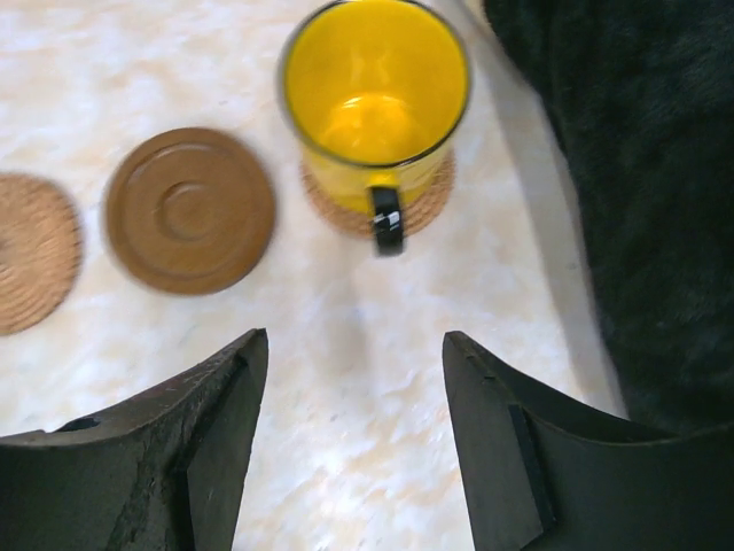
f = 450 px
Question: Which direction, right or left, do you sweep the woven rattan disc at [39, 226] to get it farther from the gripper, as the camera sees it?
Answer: Left.

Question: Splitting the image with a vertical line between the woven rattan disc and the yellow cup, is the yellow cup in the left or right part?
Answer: Right.

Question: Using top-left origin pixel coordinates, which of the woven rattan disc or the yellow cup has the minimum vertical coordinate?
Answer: The yellow cup.

